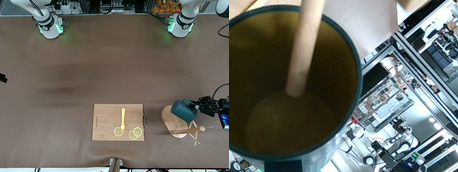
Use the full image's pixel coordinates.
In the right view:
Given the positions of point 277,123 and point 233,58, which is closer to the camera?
point 233,58

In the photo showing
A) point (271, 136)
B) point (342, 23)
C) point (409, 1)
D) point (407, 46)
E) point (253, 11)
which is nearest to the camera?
point (409, 1)

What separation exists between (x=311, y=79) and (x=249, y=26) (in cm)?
5.8

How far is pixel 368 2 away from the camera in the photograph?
975mm

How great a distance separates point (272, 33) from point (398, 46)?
2.271 meters

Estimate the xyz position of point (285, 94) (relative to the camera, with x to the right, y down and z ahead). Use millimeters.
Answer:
(-43, 6, 201)

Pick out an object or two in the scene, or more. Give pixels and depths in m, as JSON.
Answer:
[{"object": "wooden peg", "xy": [309, 15], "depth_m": 0.125}]

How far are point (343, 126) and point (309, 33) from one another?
1.87 inches

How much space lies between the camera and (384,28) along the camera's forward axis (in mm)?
1455

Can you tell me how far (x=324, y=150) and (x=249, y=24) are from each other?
80 millimetres

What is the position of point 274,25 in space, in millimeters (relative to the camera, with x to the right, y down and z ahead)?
(-39, -34, 154)

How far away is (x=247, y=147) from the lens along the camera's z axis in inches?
7.07

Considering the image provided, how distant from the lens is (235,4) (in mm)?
466

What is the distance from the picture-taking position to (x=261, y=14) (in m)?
0.146

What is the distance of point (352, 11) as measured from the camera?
0.940 m

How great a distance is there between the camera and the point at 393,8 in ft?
4.146

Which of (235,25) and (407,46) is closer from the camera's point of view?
(235,25)

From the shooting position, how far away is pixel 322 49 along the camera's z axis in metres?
0.161
